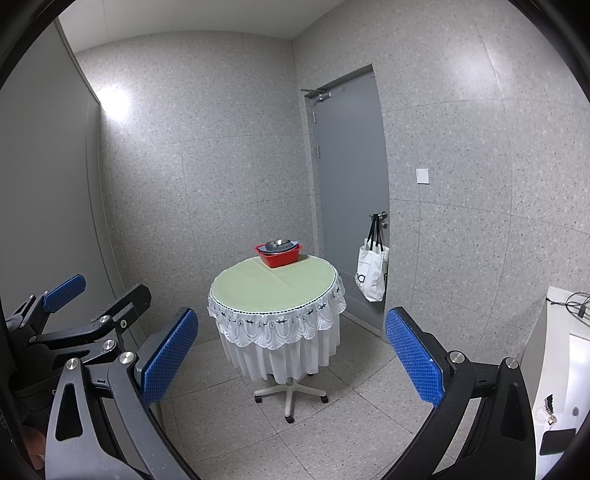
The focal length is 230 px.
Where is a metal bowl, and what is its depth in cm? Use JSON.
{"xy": [277, 245], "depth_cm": 117.0}
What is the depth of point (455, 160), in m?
0.919
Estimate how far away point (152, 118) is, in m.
1.295
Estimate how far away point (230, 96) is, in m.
1.562
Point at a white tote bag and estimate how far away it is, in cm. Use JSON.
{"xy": [371, 268], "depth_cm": 155.1}
